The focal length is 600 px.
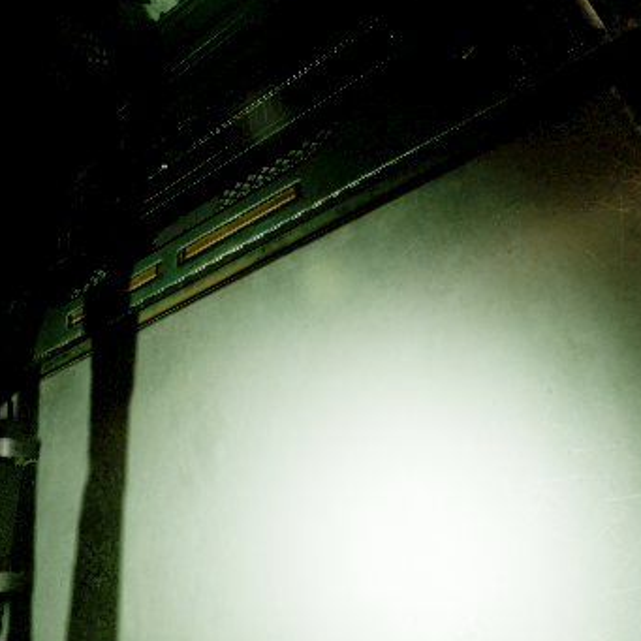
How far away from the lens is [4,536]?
8.67ft

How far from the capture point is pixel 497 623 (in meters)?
1.49

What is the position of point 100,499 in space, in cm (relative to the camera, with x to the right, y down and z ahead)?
(-84, 65, 241)

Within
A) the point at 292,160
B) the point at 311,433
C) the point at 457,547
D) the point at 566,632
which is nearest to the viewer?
the point at 566,632

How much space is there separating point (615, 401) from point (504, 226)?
534mm

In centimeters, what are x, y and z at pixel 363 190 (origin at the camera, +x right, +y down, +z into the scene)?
(15, -46, 205)

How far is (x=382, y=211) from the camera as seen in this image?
6.49 ft

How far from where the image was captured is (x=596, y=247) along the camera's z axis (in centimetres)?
155

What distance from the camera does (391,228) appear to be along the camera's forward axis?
1.94 meters

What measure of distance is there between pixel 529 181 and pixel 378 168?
1.64 feet

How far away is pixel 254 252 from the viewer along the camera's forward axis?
90.1 inches

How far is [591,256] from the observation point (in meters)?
1.55

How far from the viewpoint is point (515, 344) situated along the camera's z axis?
1.61 m

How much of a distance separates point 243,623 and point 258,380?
68 cm

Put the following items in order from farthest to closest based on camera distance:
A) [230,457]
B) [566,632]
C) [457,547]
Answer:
[230,457] > [457,547] > [566,632]

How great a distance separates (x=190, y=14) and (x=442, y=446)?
2.57 metres

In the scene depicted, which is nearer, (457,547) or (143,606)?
(457,547)

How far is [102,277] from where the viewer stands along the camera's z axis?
300cm

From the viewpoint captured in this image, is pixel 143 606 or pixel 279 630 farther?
pixel 143 606

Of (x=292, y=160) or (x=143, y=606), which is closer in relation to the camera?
(x=143, y=606)

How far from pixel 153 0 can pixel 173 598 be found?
2.81m

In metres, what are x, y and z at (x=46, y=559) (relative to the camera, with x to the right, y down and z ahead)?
(-1.07, 0.90, 2.50)

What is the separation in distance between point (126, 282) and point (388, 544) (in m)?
1.60
